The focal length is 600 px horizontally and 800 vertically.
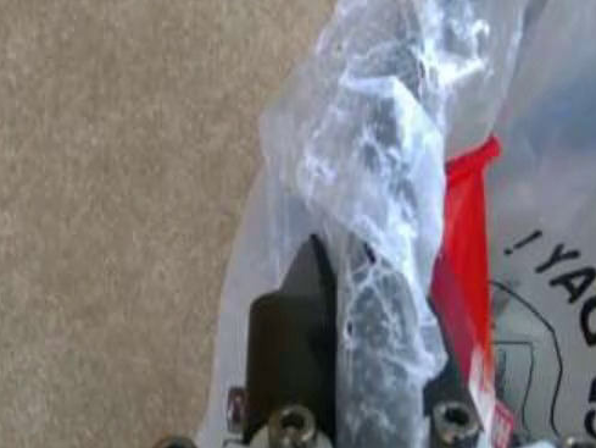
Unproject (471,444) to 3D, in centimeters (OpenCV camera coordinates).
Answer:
(2.9, 2.8, 10.0)

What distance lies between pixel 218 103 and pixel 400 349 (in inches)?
20.86

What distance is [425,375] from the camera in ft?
0.348

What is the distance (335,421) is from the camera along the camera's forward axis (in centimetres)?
10.7

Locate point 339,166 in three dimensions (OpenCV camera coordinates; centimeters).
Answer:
(0.8, -0.8, 12.0)

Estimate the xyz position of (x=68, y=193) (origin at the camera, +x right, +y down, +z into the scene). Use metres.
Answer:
(-0.202, -0.020, 0.519)

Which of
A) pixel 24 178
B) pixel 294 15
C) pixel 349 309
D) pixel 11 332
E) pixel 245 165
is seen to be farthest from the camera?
pixel 294 15

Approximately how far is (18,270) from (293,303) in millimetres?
424

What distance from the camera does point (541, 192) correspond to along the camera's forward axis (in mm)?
246

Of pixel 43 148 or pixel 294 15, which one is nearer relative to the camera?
pixel 43 148

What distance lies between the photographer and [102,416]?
18.00 inches

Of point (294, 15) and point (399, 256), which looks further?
point (294, 15)

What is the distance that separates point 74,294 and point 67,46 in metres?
0.197

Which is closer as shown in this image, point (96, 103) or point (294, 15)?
point (96, 103)

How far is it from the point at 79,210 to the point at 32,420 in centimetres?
14.4

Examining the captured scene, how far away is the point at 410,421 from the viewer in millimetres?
103

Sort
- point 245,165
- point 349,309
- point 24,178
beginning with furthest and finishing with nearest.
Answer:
point 245,165
point 24,178
point 349,309

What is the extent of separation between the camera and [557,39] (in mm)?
206

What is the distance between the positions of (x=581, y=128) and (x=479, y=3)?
11.7 centimetres

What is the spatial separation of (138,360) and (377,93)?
1.337 ft

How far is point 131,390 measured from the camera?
473 mm

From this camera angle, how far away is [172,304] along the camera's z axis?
51.4cm

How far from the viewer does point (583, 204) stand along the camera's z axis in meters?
0.244
